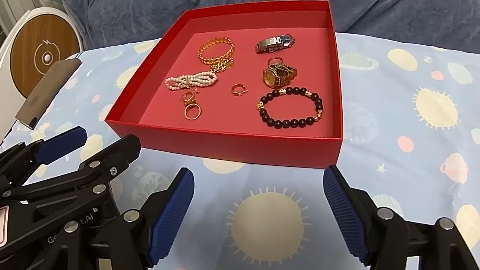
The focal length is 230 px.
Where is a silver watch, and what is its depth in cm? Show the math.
Pixel: (274, 42)
Endpoints: (255, 49), (294, 38)
Span in the image = √((294 − 255)² + (49 − 38)²) = 41 px
Physical span ≈ 5.8 cm
Distance = focal length × physical span / span in the image = 230 × 5.8 / 41 = 32.5 cm
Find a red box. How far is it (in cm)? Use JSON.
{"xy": [227, 144], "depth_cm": 18.7}
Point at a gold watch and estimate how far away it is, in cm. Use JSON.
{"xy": [278, 76], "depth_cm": 25.6}
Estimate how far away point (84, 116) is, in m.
0.30
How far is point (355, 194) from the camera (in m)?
0.08
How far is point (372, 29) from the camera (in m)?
0.65
